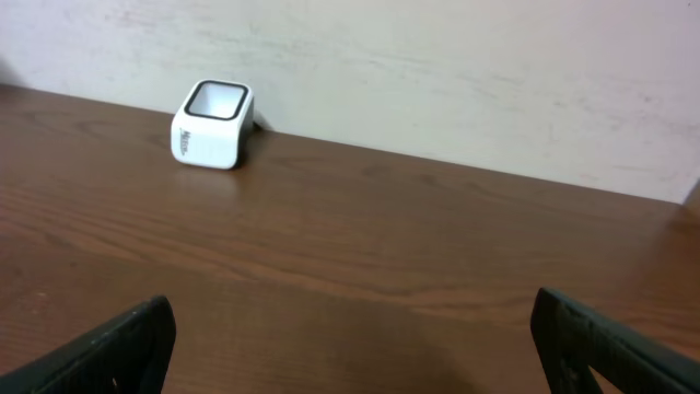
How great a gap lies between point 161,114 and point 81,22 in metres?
0.175

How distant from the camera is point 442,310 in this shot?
1.058 ft

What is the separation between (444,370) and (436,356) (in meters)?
0.012

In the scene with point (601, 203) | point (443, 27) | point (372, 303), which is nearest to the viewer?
point (372, 303)

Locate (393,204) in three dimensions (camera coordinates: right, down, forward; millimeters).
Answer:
(61, 11, 471)

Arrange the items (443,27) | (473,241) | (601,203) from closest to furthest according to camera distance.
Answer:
(473,241) < (443,27) < (601,203)

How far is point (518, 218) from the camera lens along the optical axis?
0.487 metres

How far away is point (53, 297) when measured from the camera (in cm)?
27.4

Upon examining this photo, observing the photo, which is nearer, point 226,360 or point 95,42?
point 226,360

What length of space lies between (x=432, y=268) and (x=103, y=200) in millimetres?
362

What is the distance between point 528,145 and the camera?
58.8 cm

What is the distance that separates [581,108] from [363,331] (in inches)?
19.84

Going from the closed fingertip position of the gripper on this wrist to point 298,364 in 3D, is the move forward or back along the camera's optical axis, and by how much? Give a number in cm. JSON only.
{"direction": "forward", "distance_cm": 16.2}

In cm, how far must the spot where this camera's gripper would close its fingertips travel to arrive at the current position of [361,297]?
23.5

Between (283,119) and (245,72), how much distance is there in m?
0.095

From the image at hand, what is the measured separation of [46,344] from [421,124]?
0.525 metres

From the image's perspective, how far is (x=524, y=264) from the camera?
40.0cm

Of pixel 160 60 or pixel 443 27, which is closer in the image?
pixel 443 27

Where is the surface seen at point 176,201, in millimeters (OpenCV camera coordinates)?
(-193, 7, 402)

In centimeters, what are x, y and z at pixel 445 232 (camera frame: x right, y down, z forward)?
(12.0, 4.5, 43.1)

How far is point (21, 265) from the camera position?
11.61 inches

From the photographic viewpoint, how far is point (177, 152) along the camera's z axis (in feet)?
1.529

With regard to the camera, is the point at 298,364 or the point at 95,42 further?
the point at 95,42

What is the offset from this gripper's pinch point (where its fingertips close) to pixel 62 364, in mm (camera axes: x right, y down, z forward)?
(-51, -4, -32)

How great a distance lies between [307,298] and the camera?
312 millimetres

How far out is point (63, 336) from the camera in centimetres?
24.8

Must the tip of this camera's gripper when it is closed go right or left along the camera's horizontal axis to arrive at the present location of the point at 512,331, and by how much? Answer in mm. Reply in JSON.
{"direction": "right", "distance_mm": 147}
